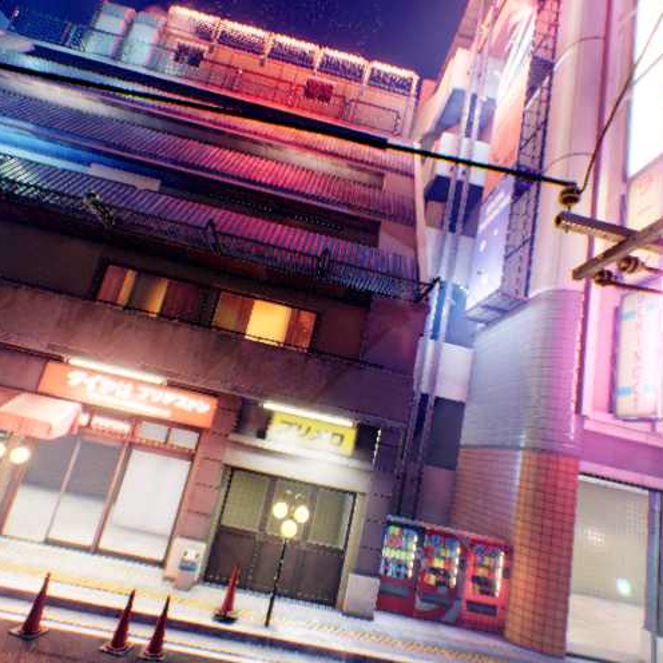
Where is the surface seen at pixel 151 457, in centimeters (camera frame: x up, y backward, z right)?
(-385, -1298, -545)

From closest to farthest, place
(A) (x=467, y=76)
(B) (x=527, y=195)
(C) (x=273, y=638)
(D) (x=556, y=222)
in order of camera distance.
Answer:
1. (D) (x=556, y=222)
2. (C) (x=273, y=638)
3. (B) (x=527, y=195)
4. (A) (x=467, y=76)

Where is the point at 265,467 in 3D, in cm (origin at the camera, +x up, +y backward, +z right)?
(-318, -994, -154)

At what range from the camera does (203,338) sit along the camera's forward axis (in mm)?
9641

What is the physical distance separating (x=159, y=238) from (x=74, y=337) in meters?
2.89

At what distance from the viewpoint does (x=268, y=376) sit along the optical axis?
9.57m

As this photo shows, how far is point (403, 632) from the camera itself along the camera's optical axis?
9.03 metres

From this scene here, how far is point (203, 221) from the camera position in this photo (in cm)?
1101

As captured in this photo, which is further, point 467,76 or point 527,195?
point 467,76

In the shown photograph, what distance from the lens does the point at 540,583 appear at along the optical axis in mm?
9937

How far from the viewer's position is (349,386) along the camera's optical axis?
382 inches

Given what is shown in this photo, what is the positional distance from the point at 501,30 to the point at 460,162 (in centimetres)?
2653

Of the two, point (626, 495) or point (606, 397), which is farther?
point (626, 495)

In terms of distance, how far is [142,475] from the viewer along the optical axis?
12.8m

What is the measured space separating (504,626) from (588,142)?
13774mm

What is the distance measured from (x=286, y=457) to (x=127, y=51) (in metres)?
18.6

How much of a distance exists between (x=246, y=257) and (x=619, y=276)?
33.9 ft

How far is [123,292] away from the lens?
11703 millimetres

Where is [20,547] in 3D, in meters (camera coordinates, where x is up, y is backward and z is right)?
(-4.66, -9.21, -6.69)

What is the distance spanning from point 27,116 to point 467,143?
16.1 m

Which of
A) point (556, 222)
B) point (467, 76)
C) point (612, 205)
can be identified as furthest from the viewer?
point (467, 76)

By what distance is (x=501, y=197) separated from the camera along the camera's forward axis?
1472cm
